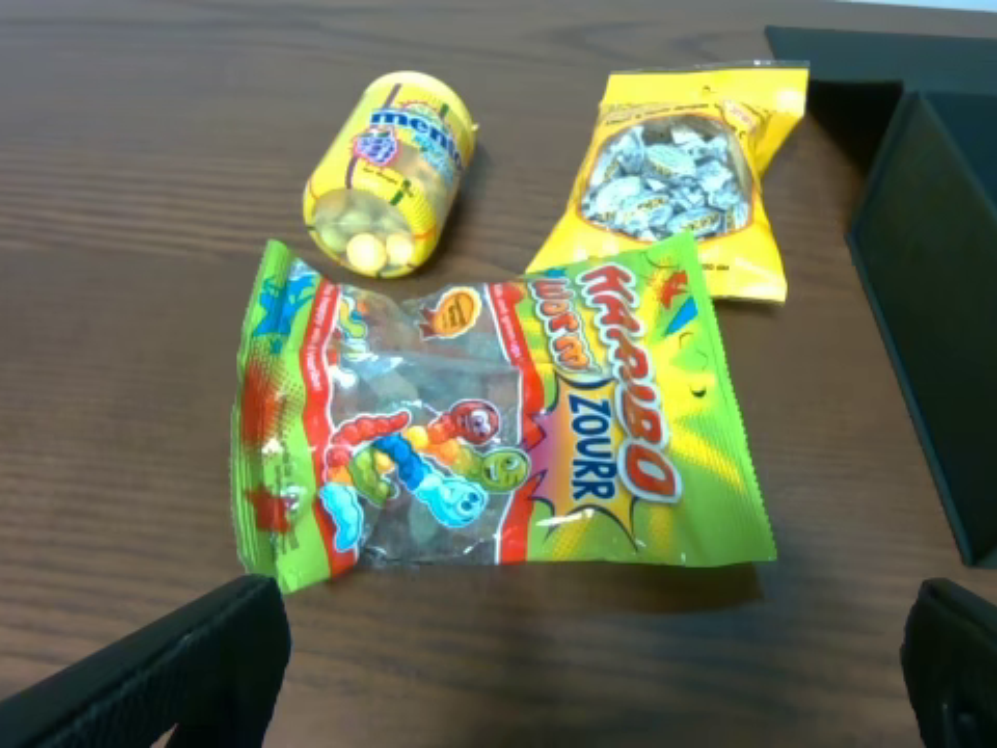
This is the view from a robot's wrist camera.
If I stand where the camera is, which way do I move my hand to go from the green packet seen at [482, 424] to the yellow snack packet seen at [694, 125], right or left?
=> right
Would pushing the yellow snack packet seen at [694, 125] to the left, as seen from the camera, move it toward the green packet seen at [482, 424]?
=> yes
